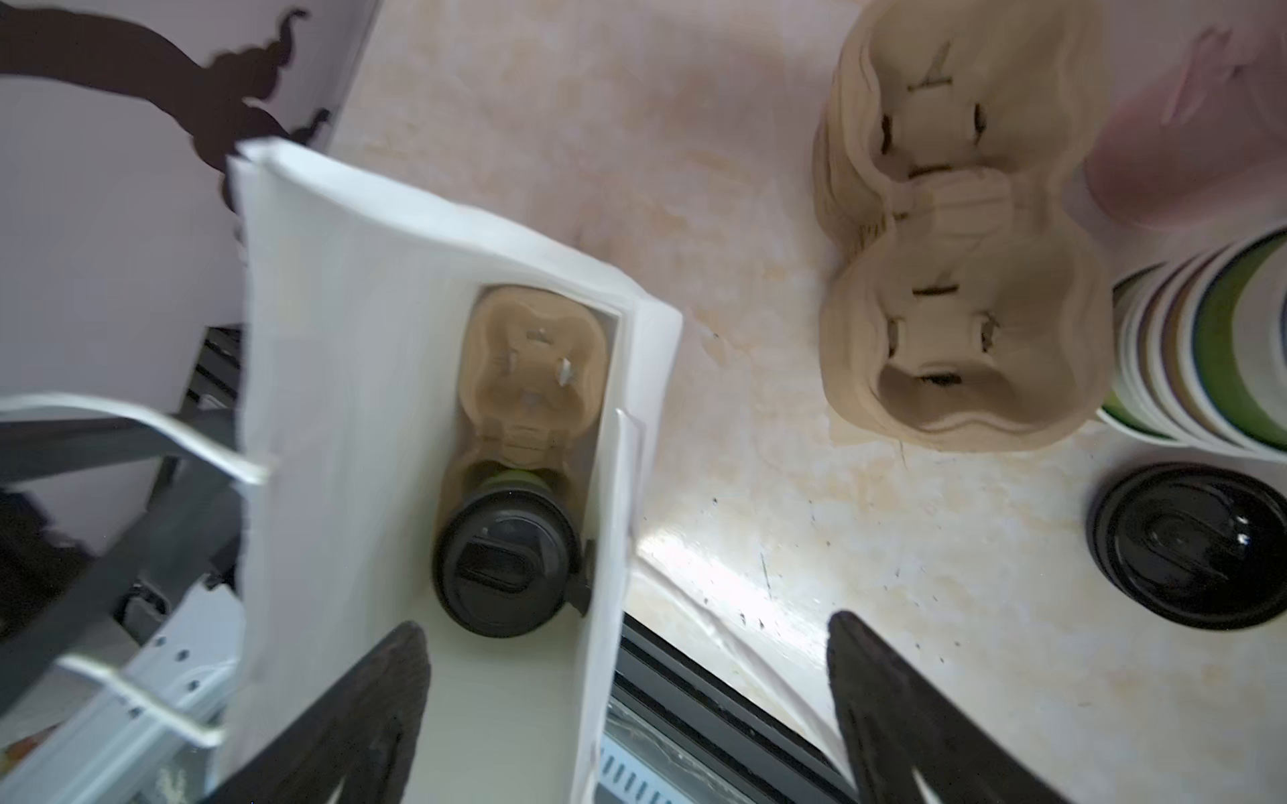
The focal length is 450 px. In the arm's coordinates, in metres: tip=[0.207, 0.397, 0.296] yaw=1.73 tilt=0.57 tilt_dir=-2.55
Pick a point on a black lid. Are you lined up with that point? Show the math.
Black lid: at (1155, 548)
Going straight down, the gripper lands at: (720, 472)
Error right in the picture ≈ 0.268 m
Error up in the picture ≈ -0.033 m
Picture right, in the arm's axes = (cos(yaw), sin(yaw)) = (cos(1.73), sin(1.73)) = (-0.159, 0.987)
Picture up, in the arm's axes = (-sin(yaw), cos(yaw)) = (-0.987, -0.159)
Move = error right × picture right + error up × picture up = 0.268 × (-0.159, 0.987) + (-0.033) × (-0.987, -0.159) = (-0.010, 0.270) m
New position = tip + move = (0.207, 0.397) + (-0.010, 0.270) = (0.197, 0.667) m
Distance to move = √((-0.010)² + 0.270²) = 0.270 m
Lined up (within 0.02 m)? 0.270 ≥ 0.02, so no
